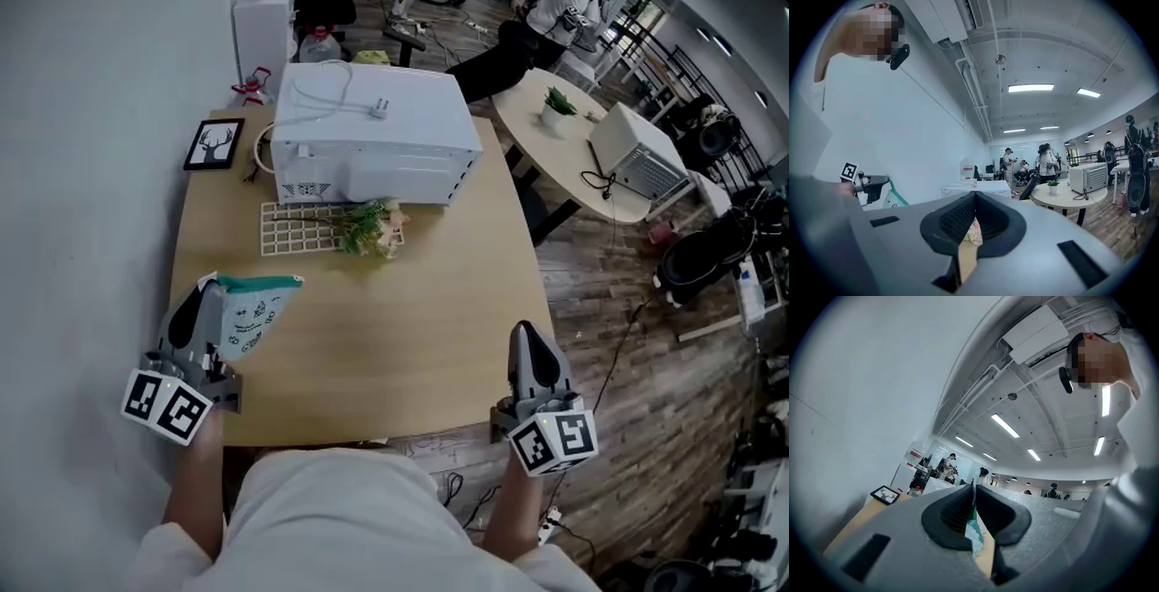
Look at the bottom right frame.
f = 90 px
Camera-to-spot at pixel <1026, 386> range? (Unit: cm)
180 cm

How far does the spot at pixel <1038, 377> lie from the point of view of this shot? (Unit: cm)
117 cm

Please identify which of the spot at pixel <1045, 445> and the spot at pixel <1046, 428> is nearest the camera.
The spot at pixel <1046, 428>

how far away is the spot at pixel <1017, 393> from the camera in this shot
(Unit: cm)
226 cm

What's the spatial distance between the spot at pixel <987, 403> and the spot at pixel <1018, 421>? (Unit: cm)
146 cm

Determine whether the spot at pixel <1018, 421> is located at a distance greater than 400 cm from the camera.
No

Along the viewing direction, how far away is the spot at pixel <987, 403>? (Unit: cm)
313 cm

